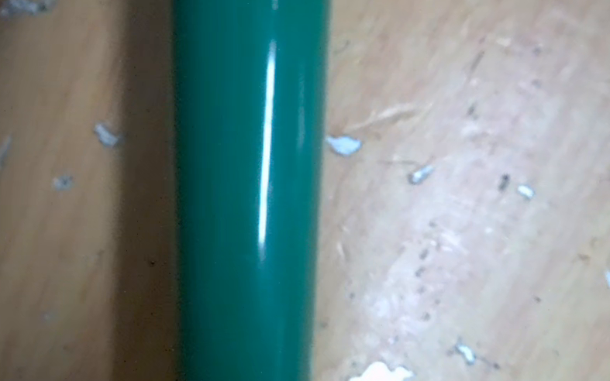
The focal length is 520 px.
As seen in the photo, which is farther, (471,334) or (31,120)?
(471,334)

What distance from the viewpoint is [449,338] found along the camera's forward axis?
0.106 metres

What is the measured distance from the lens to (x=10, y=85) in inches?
3.14

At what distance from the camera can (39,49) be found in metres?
0.079

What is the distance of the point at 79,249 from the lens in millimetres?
88

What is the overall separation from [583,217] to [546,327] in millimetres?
21

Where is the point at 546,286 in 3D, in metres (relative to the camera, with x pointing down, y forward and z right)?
(0.017, 0.107, 0.044)

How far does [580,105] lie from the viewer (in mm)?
99

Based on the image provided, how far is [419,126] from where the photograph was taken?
0.094m

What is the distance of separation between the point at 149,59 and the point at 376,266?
5.3 centimetres

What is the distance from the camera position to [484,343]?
4.23 inches

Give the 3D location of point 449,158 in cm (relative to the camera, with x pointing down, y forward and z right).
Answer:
(-0.5, 9.7, 2.4)

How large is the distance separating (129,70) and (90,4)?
0.038ft

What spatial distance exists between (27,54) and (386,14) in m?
0.060

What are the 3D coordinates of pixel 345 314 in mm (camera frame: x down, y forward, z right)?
(22, 101, 7)

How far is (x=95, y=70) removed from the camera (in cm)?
8.2

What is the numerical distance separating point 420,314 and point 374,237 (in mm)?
17

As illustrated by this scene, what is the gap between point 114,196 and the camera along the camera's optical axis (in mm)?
87

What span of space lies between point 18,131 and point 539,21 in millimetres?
89
